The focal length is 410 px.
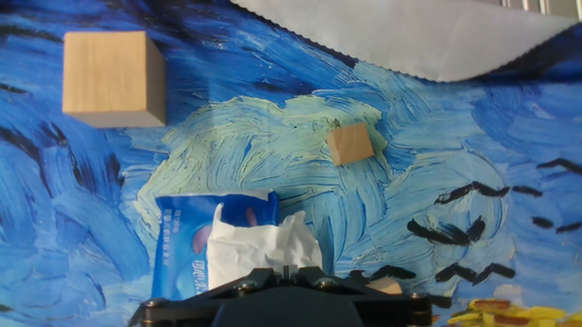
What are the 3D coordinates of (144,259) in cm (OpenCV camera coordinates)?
(-12.2, 8.1, 33.5)

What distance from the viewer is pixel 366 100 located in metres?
0.37

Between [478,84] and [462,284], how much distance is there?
0.591ft

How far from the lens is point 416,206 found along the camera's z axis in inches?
14.19

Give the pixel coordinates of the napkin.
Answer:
(260, 252)

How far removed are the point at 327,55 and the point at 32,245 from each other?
0.29m

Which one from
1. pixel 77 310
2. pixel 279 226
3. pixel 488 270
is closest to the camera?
pixel 279 226

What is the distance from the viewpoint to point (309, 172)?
0.35 metres

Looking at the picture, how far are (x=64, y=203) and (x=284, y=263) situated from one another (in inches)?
7.34

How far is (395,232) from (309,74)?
15.8 cm

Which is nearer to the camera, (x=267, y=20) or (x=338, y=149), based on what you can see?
(x=338, y=149)

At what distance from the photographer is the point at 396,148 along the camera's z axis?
1.197ft

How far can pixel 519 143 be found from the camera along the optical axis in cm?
37.7

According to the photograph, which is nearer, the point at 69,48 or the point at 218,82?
the point at 69,48

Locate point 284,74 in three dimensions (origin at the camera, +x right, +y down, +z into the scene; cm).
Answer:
(-0.9, -7.5, 36.5)

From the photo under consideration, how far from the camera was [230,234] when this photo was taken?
285 mm

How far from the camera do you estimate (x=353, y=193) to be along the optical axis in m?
0.36

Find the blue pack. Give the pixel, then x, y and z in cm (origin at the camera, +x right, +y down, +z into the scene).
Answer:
(186, 245), at (-7.6, 6.1, 29.3)

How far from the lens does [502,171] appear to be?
372 mm
